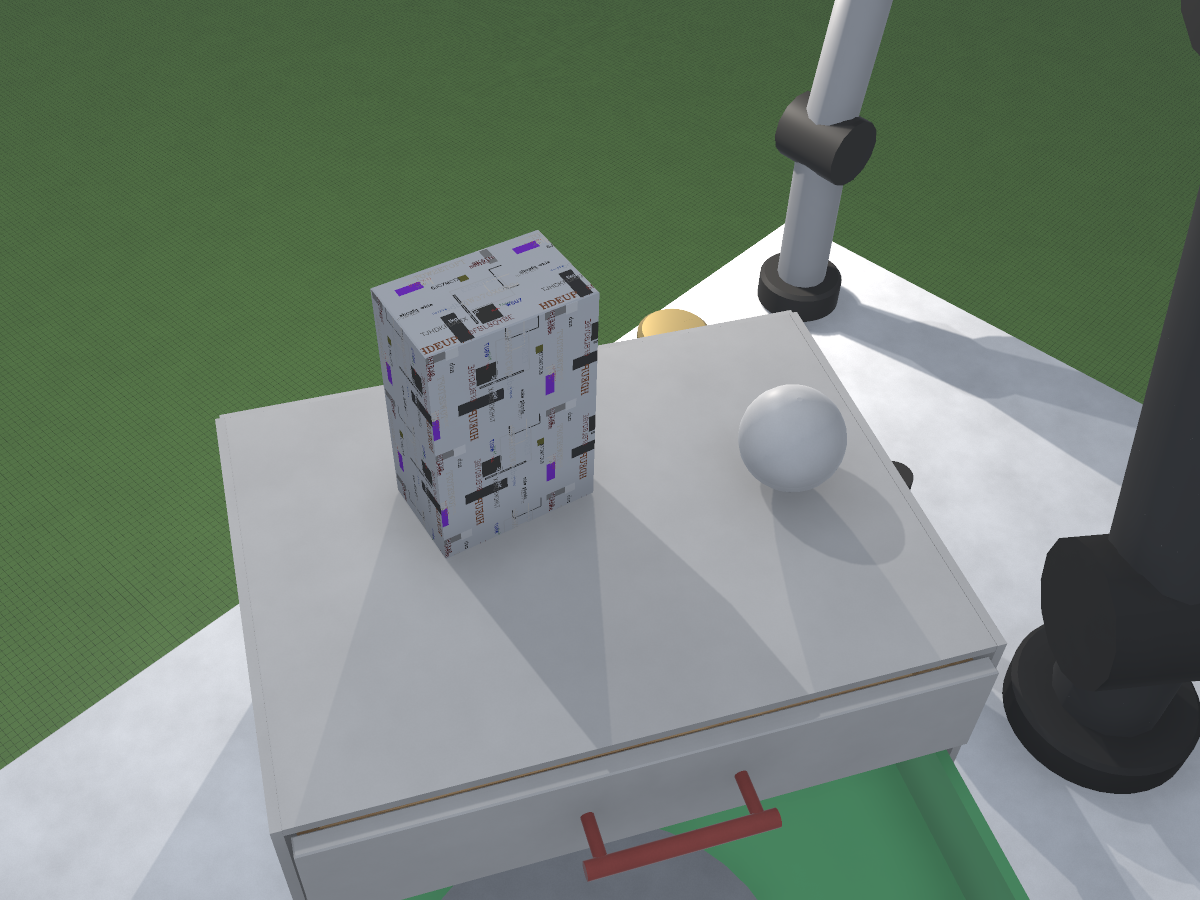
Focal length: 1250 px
Roughly how much farther back than the box at [490, 388] is the spot at [1088, 751]? Answer in cm. No need to be exact. Number only.
26
Depth of the ball at [792, 438] from the viewer? Answer in cm. No need to be exact. Number only.
74
What's the distance from my viewpoint to the spot at [388, 599]? Answer in cm. No need to be exact. Number only.
72
In three-dimensional space, how far apart are the box at [490, 388] and the ball at [792, 438]? Answer in cm. No need to be exact. Number only.
19
